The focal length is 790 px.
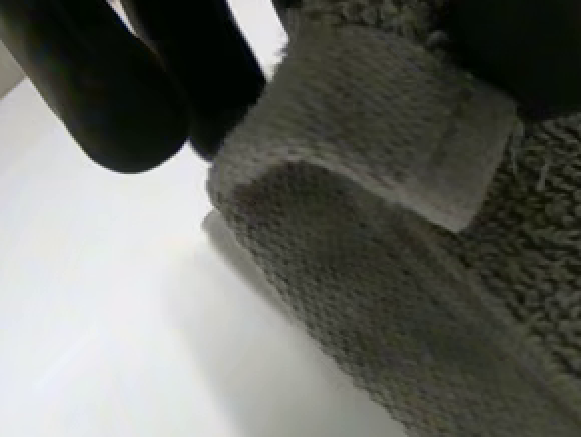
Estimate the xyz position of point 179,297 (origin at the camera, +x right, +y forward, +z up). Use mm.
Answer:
(-44, 319, -31)

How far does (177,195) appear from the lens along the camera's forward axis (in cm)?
38.0

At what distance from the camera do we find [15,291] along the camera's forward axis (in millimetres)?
429

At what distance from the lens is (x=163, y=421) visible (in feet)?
0.898

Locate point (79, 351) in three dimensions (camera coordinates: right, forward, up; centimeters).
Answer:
(-8.9, 34.4, -5.6)

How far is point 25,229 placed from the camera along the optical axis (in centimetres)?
47.6

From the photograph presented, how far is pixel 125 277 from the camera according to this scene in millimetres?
360

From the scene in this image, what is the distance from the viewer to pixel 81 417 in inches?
12.14

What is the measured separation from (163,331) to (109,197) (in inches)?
5.55

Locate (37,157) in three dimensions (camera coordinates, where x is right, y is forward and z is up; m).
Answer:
(-0.170, 0.545, 0.042)

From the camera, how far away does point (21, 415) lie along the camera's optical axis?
0.338m

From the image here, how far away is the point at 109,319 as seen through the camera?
34.5 centimetres

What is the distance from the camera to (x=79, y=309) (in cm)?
36.9
